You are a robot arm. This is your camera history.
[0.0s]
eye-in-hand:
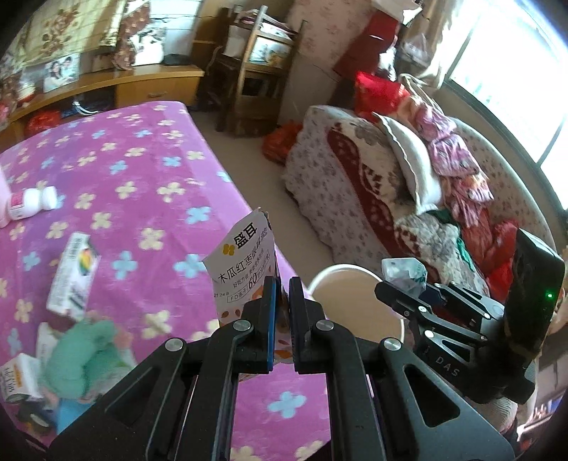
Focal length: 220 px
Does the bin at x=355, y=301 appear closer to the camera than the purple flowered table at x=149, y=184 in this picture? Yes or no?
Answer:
No.
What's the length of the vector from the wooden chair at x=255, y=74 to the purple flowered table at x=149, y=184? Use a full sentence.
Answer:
A string stretched from the wooden chair at x=255, y=74 to the purple flowered table at x=149, y=184 would measure 1199 mm.
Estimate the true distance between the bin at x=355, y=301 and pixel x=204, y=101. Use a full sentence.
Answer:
A string stretched from the bin at x=355, y=301 to pixel x=204, y=101 would measure 1652 mm.
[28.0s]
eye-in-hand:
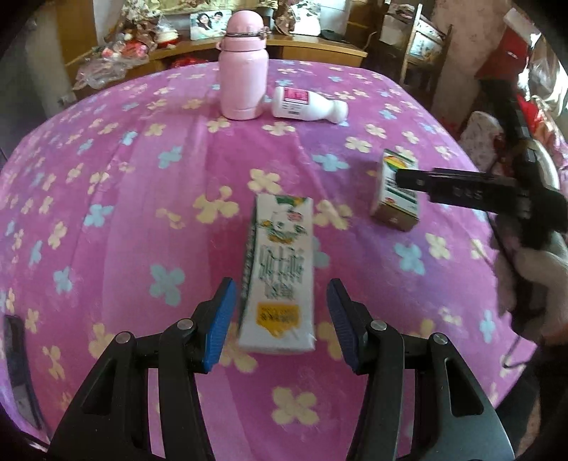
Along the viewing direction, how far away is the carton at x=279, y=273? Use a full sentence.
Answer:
In camera coordinates, the carton at x=279, y=273 has a depth of 144 mm.
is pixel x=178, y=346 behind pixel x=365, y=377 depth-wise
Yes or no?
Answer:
No.
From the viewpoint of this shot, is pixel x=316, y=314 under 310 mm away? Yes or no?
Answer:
Yes.
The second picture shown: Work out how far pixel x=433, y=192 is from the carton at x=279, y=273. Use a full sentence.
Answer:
Pixel x=433, y=192 and the carton at x=279, y=273 are 129 mm apart.
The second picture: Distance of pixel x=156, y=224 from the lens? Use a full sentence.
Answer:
Pixel x=156, y=224 has a depth from the camera of 194 mm.
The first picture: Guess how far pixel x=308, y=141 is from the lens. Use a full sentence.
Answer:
Looking through the camera, pixel x=308, y=141 is about 890 mm away.
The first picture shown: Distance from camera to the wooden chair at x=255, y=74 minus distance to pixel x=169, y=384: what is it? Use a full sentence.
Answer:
How much farther the wooden chair at x=255, y=74 is than pixel x=169, y=384 from the camera: 1066 mm.
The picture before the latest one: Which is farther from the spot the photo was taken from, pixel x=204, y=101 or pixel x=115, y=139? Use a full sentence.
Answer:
Looking at pixel x=204, y=101 and pixel x=115, y=139, the one further back is pixel x=204, y=101.
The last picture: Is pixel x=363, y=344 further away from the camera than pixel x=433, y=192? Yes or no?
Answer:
No.
